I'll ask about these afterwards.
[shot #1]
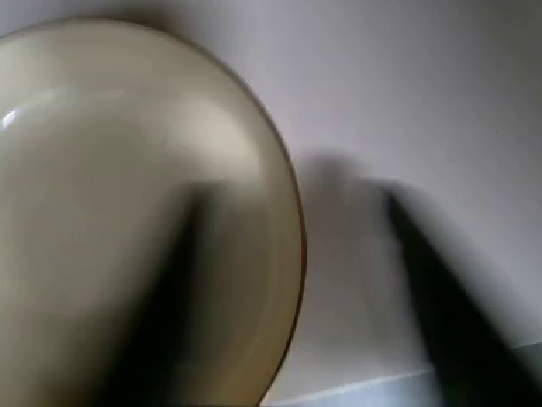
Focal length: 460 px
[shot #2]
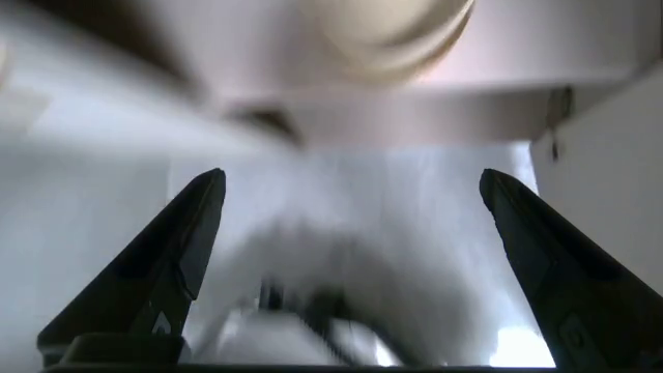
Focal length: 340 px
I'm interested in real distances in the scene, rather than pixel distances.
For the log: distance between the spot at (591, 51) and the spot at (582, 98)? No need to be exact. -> 10 centimeters
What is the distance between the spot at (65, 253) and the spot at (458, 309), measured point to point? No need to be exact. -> 76 centimeters
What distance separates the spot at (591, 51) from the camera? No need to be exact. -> 27 centimeters
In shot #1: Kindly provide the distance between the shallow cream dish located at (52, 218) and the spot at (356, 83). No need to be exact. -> 11 centimeters
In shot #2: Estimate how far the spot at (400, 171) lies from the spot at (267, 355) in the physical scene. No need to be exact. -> 42 centimeters
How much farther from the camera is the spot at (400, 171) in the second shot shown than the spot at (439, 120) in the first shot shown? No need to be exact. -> 56 centimeters
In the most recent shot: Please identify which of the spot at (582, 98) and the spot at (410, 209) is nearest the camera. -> The spot at (582, 98)
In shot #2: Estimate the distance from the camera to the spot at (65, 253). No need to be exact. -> 64 centimeters
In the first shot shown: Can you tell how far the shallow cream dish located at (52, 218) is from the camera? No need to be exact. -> 14 centimeters
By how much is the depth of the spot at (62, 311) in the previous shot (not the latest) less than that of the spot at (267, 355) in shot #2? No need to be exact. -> 37 centimeters
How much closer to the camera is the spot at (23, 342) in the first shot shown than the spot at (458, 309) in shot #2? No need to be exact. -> 53 centimeters
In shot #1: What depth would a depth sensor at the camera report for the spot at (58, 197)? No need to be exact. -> 14 centimeters
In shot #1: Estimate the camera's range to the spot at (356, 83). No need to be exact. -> 16 centimeters
